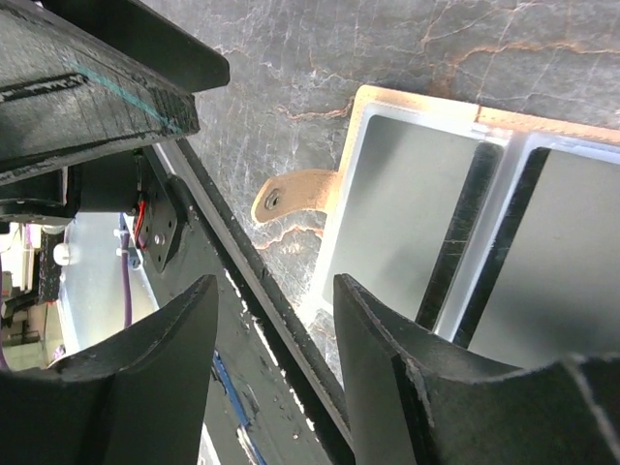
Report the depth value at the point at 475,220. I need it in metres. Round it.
0.14 m
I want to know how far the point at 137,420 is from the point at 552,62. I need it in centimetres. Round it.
15 cm
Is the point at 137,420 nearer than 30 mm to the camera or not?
No
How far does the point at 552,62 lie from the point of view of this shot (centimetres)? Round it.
14 cm
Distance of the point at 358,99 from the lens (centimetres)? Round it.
19 cm
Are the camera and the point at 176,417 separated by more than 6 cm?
Yes
